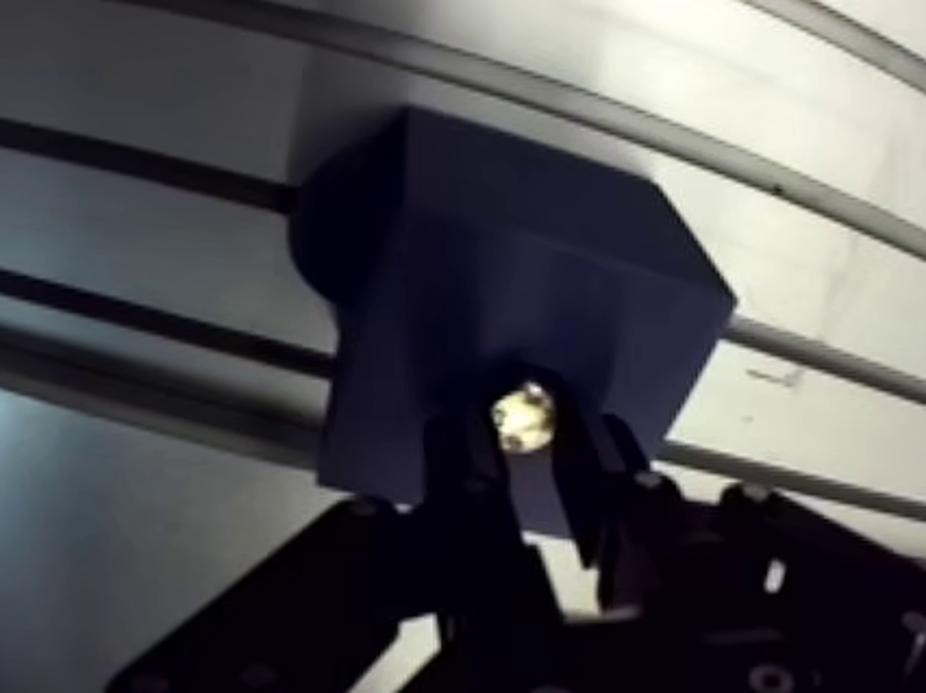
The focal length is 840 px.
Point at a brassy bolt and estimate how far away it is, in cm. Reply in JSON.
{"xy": [524, 416], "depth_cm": 17.4}
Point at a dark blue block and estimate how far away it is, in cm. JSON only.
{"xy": [481, 276], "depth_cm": 16.5}
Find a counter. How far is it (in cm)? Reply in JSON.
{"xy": [894, 211], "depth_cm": 22.4}
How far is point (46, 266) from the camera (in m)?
0.244
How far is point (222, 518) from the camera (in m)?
0.277
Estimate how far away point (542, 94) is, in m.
0.219
